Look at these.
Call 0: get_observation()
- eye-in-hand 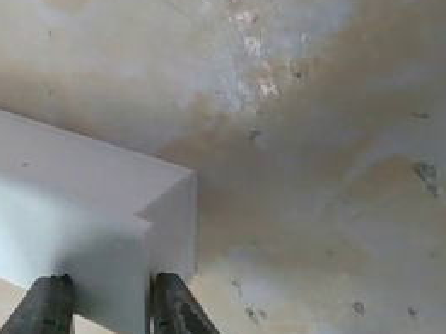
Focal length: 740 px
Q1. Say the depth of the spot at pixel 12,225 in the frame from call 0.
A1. Approximately 147 mm.

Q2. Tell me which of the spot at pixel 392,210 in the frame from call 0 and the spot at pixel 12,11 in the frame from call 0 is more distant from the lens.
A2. The spot at pixel 12,11 in the frame from call 0.

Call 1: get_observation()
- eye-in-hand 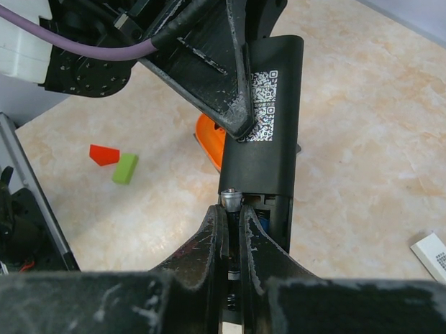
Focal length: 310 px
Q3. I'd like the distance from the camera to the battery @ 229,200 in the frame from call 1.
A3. Approximately 137 mm.

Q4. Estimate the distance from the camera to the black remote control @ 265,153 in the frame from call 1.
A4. Approximately 151 mm.

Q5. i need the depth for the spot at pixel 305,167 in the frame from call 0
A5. Approximately 135 mm.

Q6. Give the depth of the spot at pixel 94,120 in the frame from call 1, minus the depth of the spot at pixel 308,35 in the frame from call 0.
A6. 470 mm.

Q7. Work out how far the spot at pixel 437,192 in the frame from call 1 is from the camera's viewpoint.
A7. Approximately 412 mm.

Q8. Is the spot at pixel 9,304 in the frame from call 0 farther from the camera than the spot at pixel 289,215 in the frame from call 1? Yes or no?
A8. Yes.

